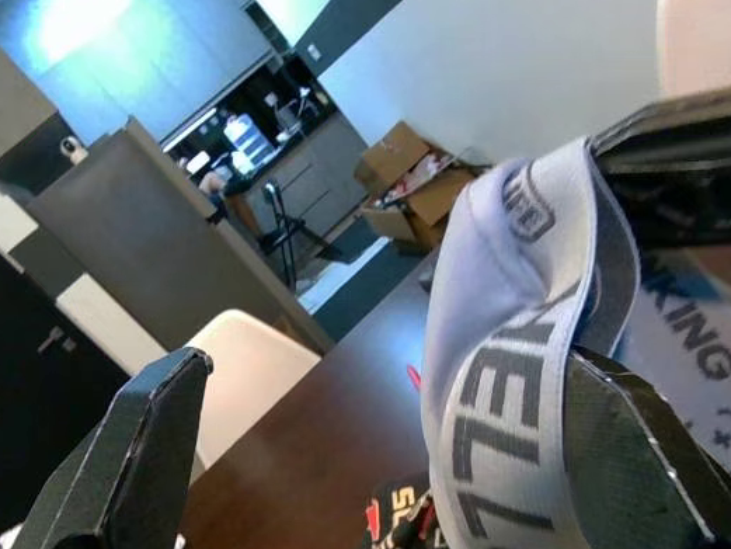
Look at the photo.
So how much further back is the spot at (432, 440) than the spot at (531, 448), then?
3 cm behind.

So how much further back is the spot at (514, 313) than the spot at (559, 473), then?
About 3 cm further away.

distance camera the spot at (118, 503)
The spot at (118, 503) sits about 7 cm away.

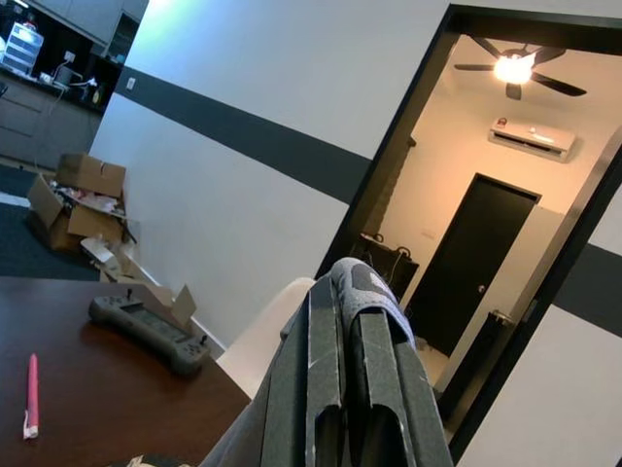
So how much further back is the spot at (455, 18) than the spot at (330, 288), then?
About 151 cm further away.

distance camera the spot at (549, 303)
The spot at (549, 303) sits about 124 cm away.

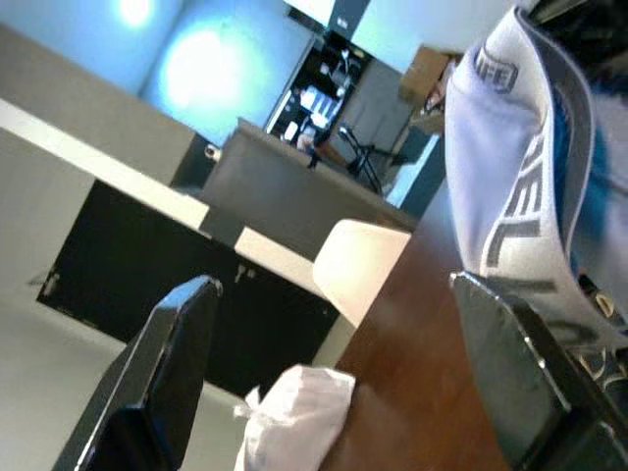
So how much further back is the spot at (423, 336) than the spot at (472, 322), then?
About 49 cm further away.

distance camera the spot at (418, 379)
The spot at (418, 379) sits about 55 cm away.

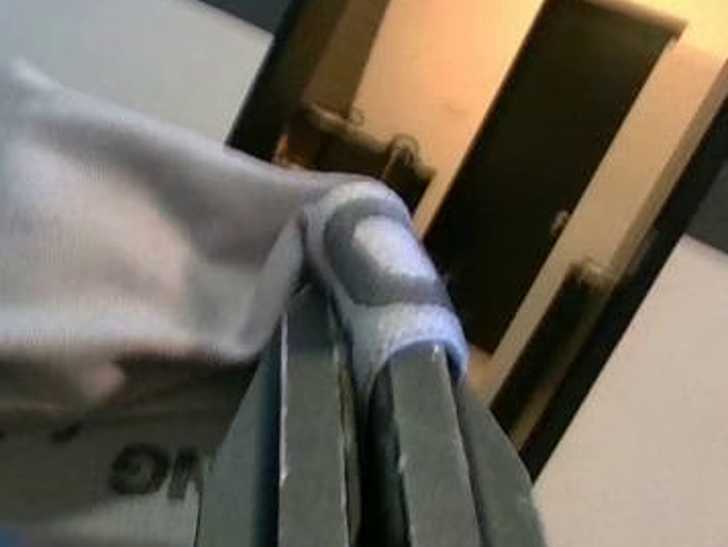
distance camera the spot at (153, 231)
The spot at (153, 231) sits about 11 cm away.

